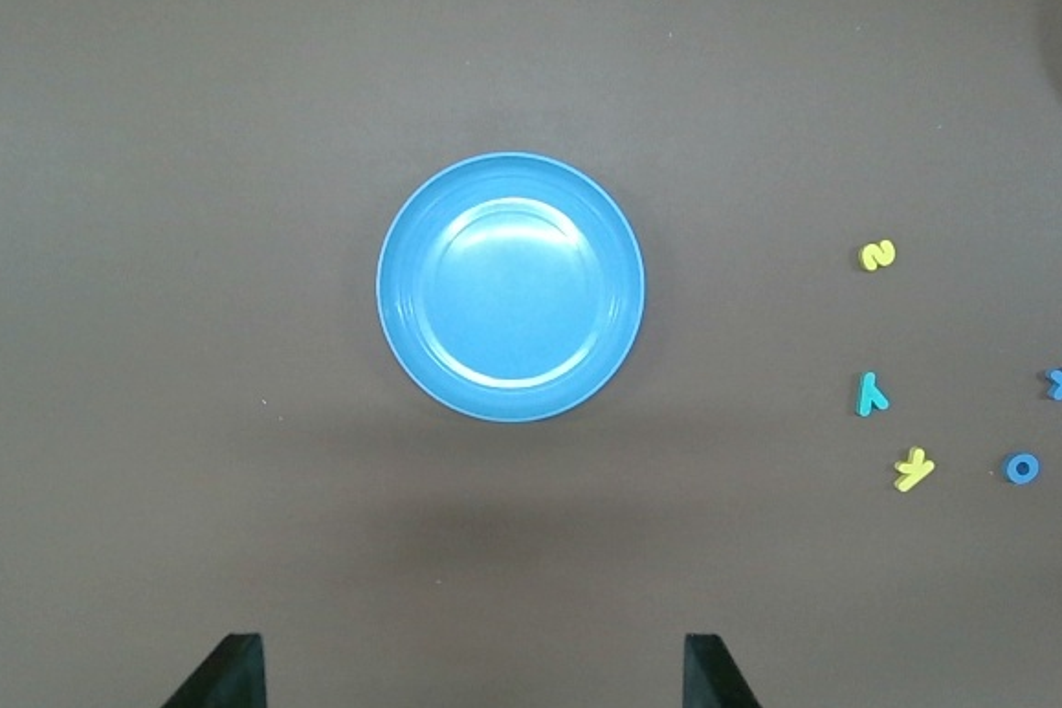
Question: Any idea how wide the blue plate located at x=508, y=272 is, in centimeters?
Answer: Approx. 19.6 centimeters

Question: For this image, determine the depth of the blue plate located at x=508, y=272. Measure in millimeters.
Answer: Approx. 538 millimeters

